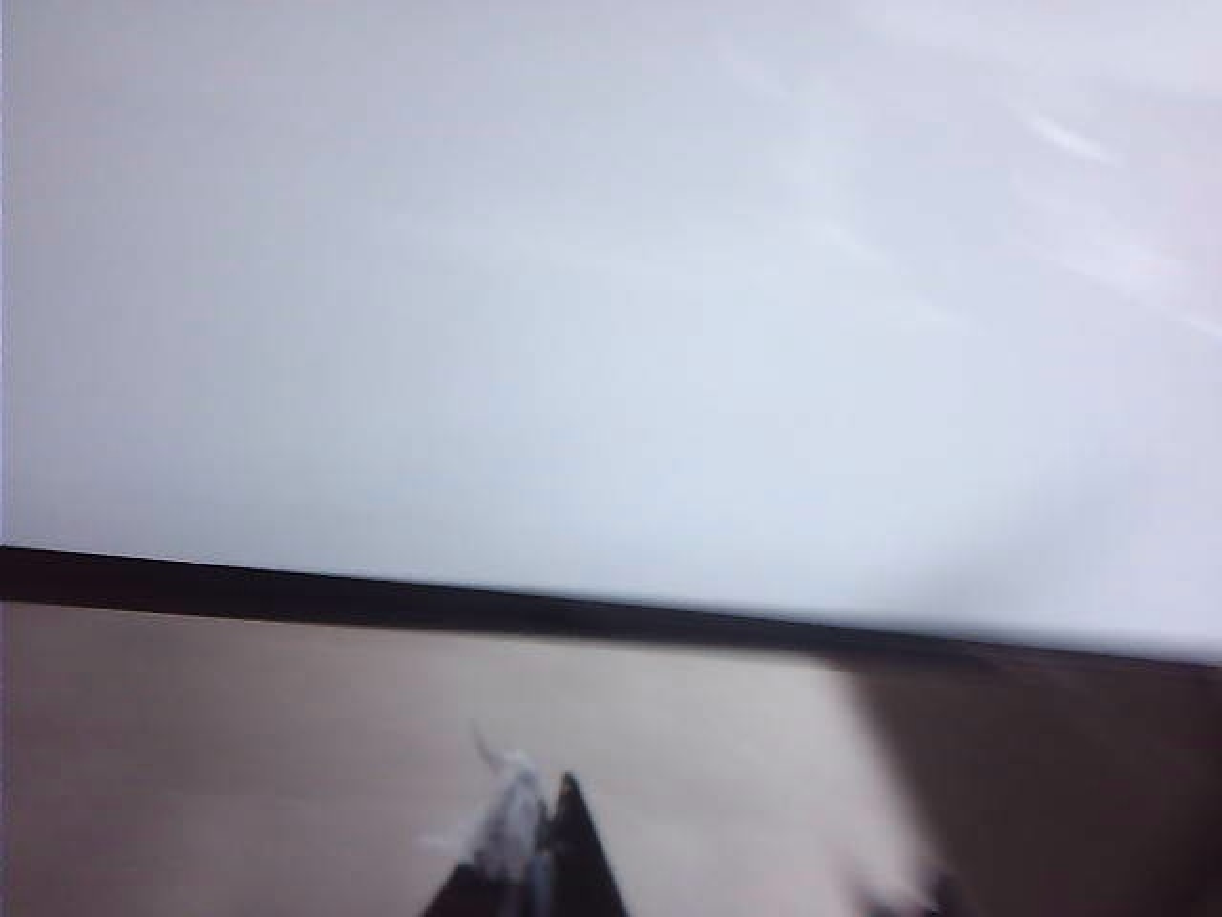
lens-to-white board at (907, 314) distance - 45.6cm.
